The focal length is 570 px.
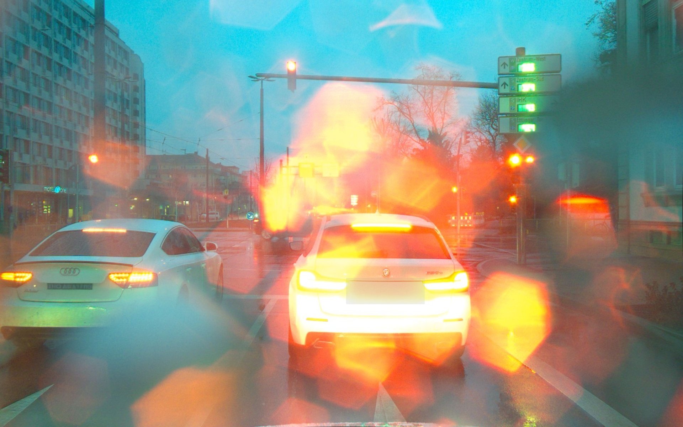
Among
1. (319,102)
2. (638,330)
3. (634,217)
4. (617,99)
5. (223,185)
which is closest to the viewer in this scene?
(638,330)

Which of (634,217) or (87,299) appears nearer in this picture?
(87,299)

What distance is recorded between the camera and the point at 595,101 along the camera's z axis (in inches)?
646

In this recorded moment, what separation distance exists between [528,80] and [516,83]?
0.35 m

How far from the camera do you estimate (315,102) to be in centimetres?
6909

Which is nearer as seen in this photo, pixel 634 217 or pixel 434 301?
pixel 434 301

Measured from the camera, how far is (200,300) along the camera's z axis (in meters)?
7.11

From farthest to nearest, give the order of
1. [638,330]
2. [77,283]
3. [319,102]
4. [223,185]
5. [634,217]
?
[319,102]
[223,185]
[634,217]
[638,330]
[77,283]

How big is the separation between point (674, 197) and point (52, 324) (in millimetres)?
16418

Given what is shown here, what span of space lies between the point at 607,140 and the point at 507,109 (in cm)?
292

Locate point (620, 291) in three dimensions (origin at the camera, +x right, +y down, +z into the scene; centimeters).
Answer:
(491, 140, 1029)

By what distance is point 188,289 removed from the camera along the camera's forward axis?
6.76 metres

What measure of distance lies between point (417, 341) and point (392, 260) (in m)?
0.73

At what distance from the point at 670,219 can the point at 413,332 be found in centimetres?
1448

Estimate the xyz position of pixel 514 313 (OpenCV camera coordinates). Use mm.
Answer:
(1496, 876, 5122)

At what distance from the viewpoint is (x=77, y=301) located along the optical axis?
5.60m

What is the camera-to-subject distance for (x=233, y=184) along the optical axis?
148ft

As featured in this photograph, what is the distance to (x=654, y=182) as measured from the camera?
1761 cm

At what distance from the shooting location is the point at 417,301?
516cm

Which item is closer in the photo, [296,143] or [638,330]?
[638,330]

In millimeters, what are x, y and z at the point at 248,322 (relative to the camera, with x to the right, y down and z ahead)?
(-861, 932, 5004)

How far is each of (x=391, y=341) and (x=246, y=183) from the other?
45382 mm

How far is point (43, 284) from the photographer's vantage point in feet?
18.4
